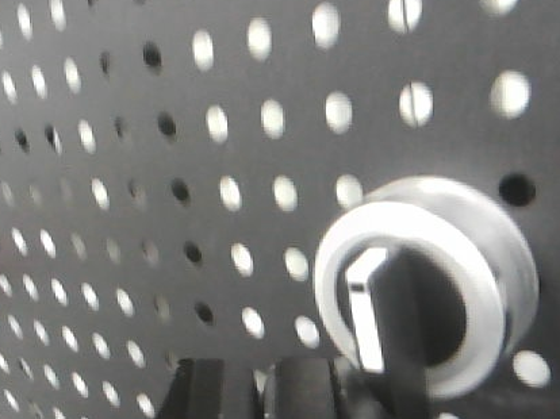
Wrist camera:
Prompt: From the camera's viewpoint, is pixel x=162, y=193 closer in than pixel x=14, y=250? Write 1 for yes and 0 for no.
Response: 1

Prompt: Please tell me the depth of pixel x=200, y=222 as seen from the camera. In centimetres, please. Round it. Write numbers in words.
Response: sixteen centimetres

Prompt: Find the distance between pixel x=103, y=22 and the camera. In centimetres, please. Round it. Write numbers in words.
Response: seventeen centimetres

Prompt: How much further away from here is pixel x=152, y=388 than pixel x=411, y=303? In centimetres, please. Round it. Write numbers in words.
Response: eight centimetres

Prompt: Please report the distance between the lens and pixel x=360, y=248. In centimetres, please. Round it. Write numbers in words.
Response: twelve centimetres

